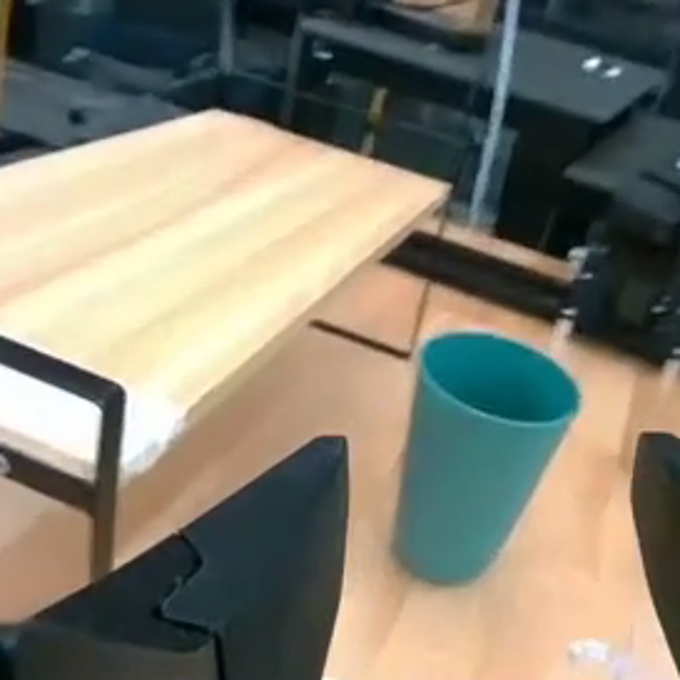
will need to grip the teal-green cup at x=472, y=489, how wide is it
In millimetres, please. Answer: Probably around 68 mm.
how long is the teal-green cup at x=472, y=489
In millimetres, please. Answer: I'd say 131 mm.
